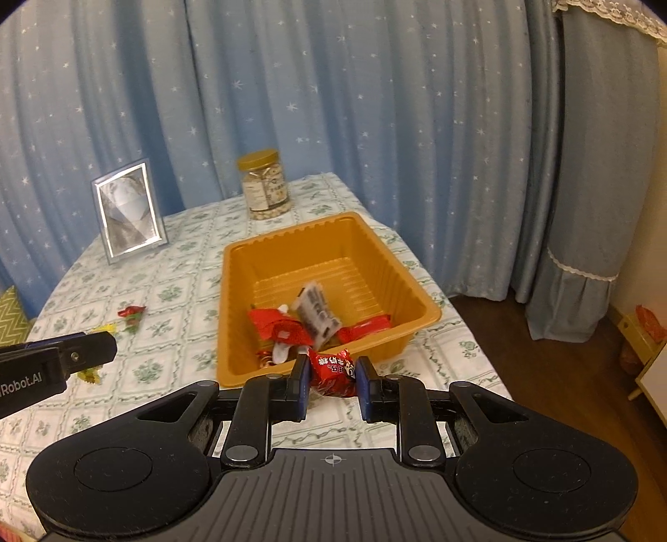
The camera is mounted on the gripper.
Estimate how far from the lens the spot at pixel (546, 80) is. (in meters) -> Roughly 0.739 m.
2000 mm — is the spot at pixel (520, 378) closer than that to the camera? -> Yes.
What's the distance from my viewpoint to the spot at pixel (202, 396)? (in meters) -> Roughly 0.080 m.
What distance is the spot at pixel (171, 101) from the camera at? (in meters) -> Roughly 0.644 m.
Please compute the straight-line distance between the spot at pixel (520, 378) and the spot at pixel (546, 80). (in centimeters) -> Roughly 116.4 cm.
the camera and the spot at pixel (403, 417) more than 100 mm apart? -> No.
